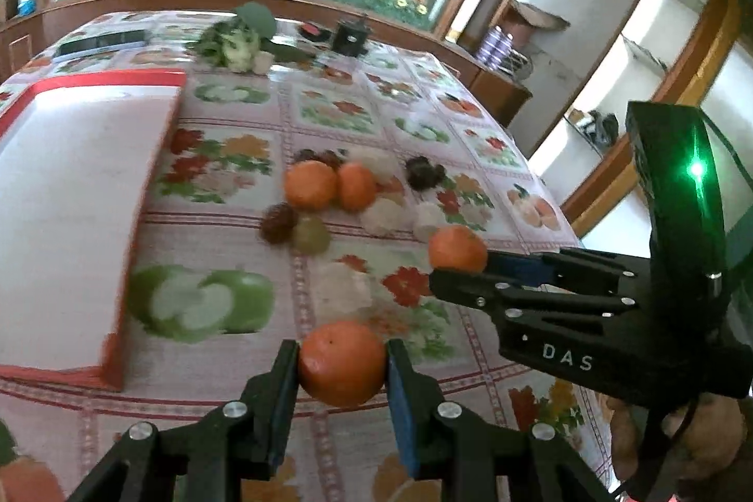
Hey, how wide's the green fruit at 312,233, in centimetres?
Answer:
2.5 cm.
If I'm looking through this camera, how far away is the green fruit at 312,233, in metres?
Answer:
0.198 m.
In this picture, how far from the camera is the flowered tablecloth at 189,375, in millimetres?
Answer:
141 mm.
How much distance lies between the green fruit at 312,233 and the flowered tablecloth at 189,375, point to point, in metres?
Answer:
0.111 m.
